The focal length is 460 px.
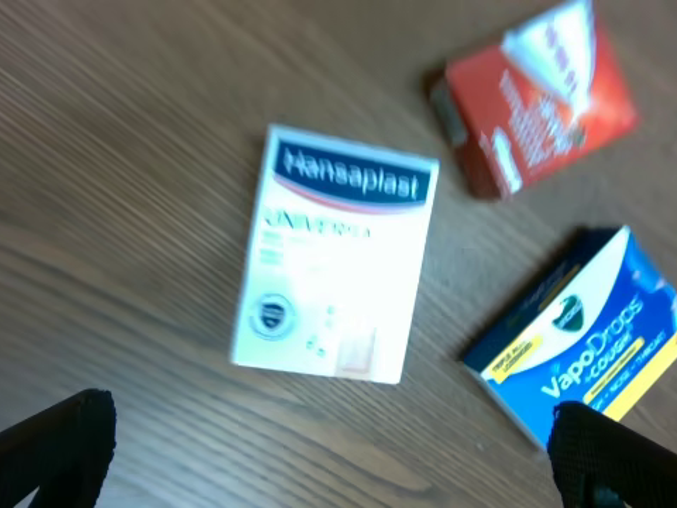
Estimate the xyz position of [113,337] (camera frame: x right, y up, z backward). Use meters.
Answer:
(-0.112, -0.042, -0.224)

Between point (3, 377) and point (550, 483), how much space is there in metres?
0.31

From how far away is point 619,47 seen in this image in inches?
10.70

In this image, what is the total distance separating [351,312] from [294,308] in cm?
2.7

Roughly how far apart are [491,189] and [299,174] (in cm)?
10.2

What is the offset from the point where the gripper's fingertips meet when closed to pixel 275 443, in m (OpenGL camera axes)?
(-0.031, -0.067, -0.148)

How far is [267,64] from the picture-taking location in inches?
9.16

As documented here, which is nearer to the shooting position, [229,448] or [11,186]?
[11,186]

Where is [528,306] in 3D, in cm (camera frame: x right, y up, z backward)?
(10.4, -2.9, -25.4)

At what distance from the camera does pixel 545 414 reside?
0.24m

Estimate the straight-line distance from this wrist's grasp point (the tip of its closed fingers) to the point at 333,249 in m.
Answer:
0.12

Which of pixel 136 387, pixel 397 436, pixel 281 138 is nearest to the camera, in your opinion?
pixel 281 138

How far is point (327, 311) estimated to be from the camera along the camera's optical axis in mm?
210

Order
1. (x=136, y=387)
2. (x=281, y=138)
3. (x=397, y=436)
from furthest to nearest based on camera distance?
(x=397, y=436) → (x=136, y=387) → (x=281, y=138)

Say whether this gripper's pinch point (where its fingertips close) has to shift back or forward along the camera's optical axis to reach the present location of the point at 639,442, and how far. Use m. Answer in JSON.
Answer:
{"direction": "back", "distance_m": 0.023}

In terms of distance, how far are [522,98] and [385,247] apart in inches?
4.07

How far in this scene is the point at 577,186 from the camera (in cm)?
27.1

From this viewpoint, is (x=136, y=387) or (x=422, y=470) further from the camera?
(x=422, y=470)

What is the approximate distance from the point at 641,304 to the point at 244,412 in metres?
0.22

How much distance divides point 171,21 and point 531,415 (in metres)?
0.27

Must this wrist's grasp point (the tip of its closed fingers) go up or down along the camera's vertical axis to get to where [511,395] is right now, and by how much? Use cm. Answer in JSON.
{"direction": "down", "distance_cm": 4.0}

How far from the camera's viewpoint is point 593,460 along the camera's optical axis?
0.264ft

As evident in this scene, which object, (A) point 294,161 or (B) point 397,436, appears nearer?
(A) point 294,161

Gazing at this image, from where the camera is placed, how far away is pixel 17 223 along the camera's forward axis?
0.21 m

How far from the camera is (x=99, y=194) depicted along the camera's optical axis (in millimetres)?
220

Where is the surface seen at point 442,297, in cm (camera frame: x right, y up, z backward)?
(5.8, -2.4, -25.7)

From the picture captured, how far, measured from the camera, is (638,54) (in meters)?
0.28
